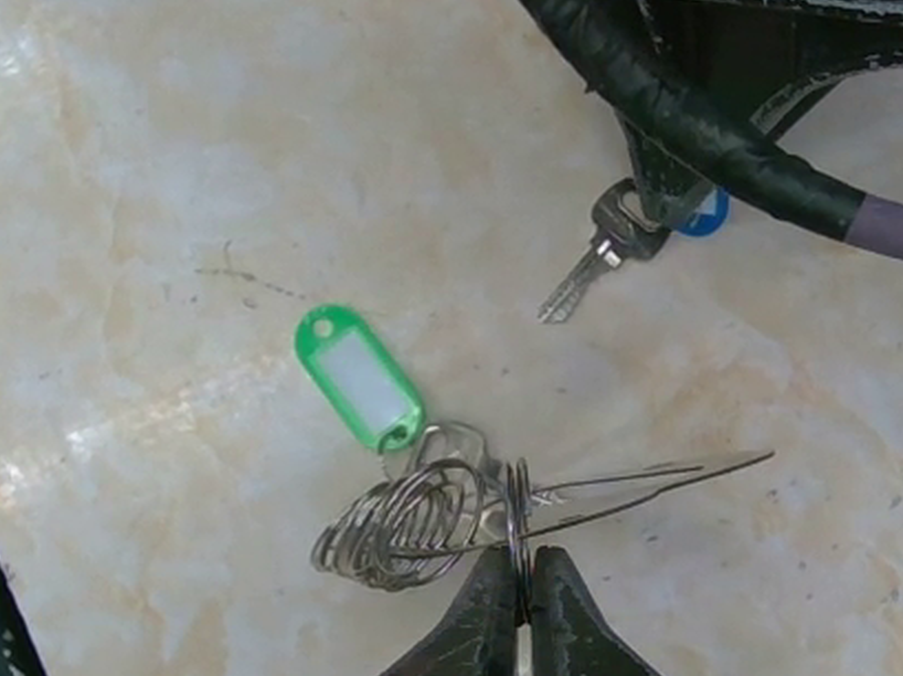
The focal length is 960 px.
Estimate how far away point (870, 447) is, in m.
0.308
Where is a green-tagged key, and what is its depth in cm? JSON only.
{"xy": [343, 354], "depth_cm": 28.5}
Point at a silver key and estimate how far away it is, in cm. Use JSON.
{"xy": [603, 259], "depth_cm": 29.8}
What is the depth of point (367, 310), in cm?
28.8
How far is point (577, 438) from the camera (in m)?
0.296
